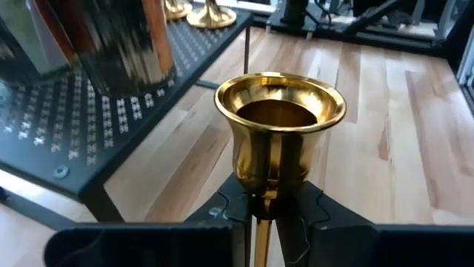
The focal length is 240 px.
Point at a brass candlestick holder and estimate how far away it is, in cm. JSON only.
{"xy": [212, 17], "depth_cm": 32.0}
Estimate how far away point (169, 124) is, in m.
0.39
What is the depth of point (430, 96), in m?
0.47
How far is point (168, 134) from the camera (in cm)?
37.4
